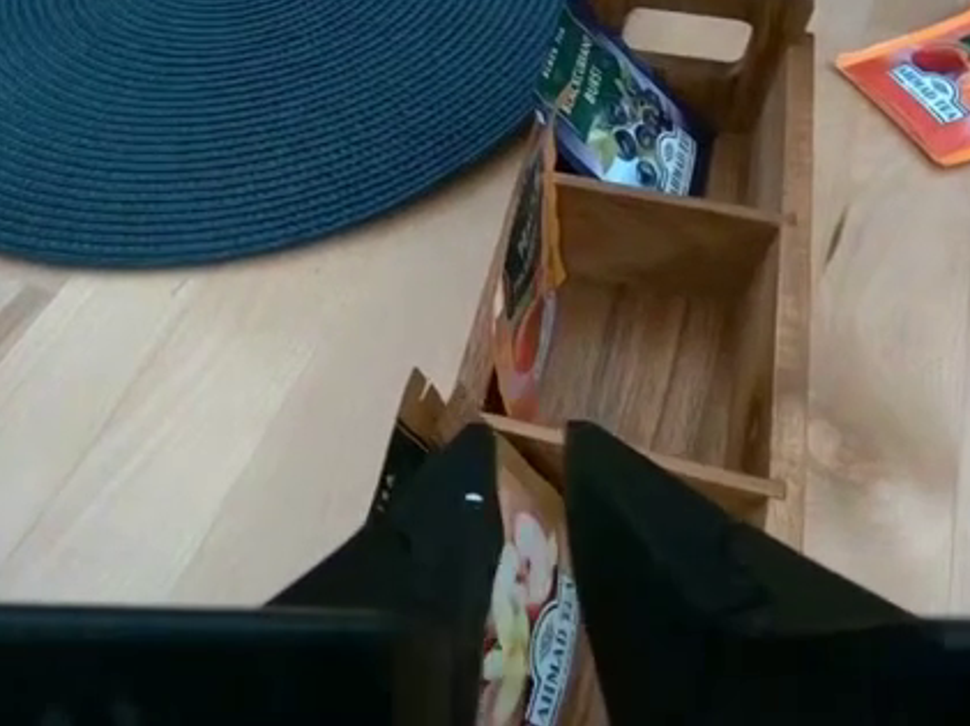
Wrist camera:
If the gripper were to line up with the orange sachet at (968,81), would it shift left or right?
right
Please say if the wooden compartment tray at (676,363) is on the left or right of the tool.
right
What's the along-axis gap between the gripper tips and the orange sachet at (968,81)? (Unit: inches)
8.0 inches
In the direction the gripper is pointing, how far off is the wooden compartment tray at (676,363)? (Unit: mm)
115 millimetres
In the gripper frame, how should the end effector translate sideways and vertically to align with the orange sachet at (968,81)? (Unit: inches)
right 7.7 inches, up 1.8 inches
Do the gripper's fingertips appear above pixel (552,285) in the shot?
no
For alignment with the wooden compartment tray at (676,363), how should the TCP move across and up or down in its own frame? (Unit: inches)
right 2.5 inches, down 1.4 inches
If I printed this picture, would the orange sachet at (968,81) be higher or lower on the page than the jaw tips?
higher
